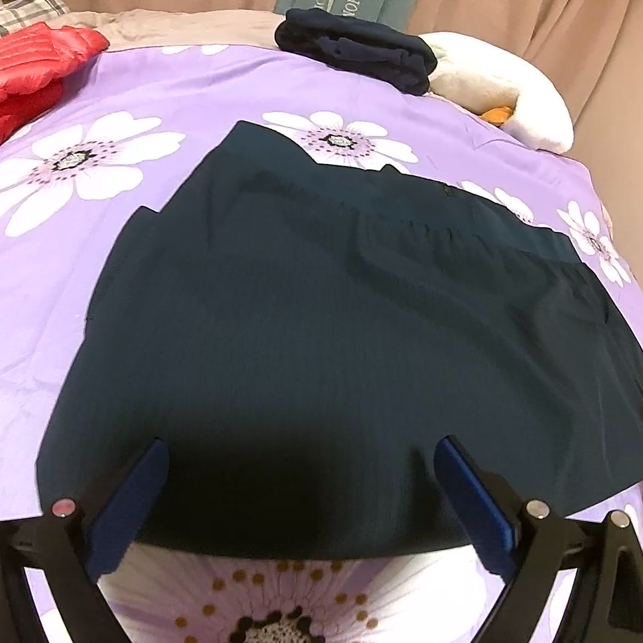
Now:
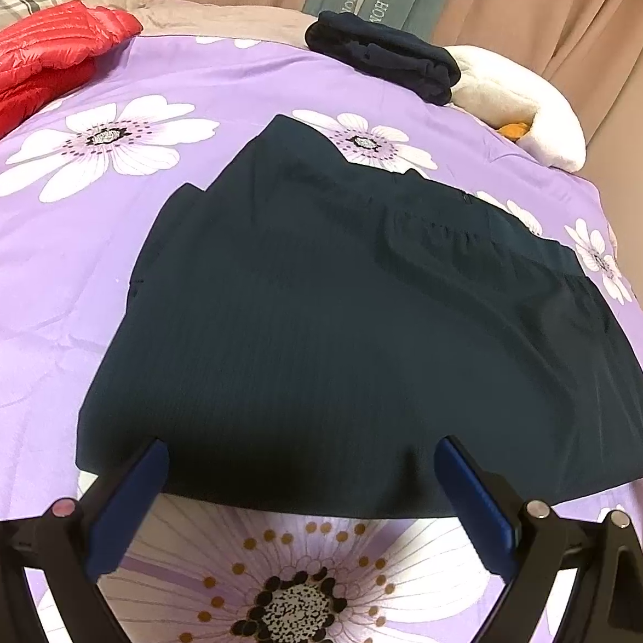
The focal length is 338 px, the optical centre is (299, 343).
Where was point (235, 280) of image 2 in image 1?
[187, 310]
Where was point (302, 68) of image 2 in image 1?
[271, 70]
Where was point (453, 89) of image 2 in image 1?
[431, 78]
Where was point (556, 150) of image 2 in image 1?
[542, 132]
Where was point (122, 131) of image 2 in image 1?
[87, 153]
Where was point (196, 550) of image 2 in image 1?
[166, 592]
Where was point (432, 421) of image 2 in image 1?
[407, 454]
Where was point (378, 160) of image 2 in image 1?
[354, 158]
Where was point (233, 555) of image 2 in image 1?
[203, 596]
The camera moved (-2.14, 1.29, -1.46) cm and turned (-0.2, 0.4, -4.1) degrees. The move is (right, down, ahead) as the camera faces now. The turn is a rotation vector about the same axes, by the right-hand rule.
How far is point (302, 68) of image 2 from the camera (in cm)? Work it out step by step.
Match in image 1: (271, 70)
Lens distortion: too large to triangulate
Estimated depth ≈ 45.0 cm
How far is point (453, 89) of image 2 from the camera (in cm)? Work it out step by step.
Match in image 1: (431, 78)
Lens distortion: too large to triangulate
Estimated depth ≈ 54.6 cm
